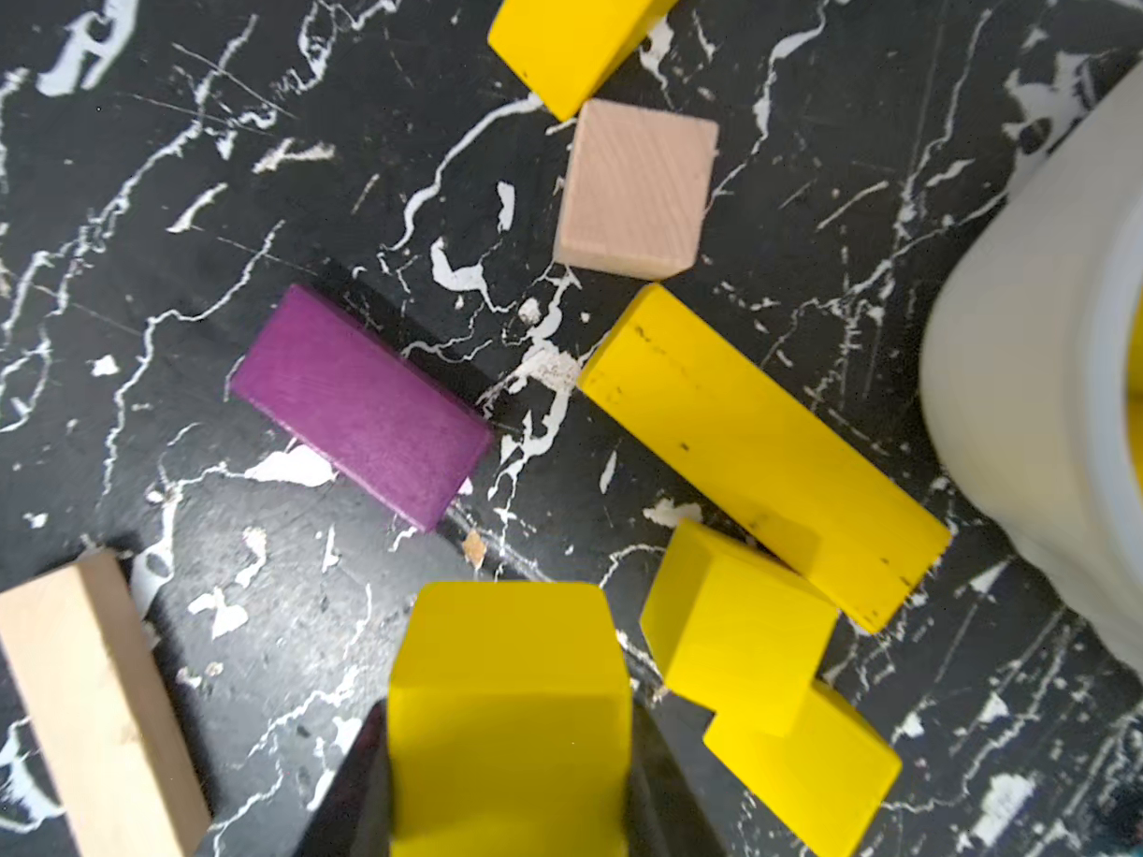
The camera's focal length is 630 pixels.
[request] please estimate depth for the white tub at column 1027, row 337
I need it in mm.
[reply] The camera is 111 mm from the white tub at column 1027, row 337.
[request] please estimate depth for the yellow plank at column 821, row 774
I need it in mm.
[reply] The camera is 144 mm from the yellow plank at column 821, row 774.
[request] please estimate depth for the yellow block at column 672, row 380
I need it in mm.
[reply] The camera is 147 mm from the yellow block at column 672, row 380.
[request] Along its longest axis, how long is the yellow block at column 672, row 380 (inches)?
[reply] Roughly 3.6 in at its longest.
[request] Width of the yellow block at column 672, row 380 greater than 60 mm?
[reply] No
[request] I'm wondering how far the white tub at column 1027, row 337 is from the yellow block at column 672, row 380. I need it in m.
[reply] About 0.065 m, straight-line.
